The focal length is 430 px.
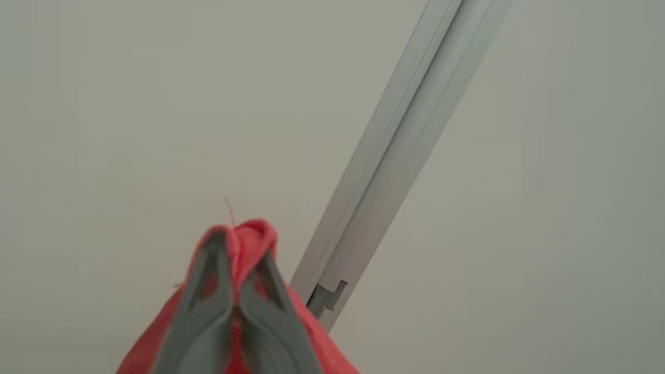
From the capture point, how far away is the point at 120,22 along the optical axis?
29.7 cm

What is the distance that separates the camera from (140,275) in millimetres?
354

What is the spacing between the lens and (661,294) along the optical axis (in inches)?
23.16

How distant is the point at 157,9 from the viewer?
12.00 inches

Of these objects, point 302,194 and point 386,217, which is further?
point 386,217

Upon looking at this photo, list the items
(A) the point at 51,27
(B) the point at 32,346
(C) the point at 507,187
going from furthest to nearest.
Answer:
(C) the point at 507,187, (B) the point at 32,346, (A) the point at 51,27

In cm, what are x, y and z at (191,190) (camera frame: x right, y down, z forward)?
(-12.0, 0.2, 35.1)

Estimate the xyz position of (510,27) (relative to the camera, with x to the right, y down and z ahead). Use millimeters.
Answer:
(151, -138, 415)

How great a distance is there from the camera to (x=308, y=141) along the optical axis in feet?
1.24

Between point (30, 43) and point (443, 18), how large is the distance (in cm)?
32.9

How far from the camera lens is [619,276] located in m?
0.55

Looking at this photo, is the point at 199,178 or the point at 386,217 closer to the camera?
the point at 199,178

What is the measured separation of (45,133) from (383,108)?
28.2 centimetres

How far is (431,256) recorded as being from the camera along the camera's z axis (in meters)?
0.46

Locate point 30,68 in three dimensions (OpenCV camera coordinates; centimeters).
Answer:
(-22.1, -9.0, 28.2)

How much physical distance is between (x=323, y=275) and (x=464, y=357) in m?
0.21

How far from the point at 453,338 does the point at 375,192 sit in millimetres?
204

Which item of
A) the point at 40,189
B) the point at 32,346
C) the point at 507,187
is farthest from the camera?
the point at 507,187

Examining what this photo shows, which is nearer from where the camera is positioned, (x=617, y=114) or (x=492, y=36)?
(x=492, y=36)

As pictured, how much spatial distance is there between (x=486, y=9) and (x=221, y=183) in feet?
0.89

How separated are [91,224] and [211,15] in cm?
19.6

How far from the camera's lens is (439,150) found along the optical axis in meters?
0.43

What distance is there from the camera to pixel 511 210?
0.47m
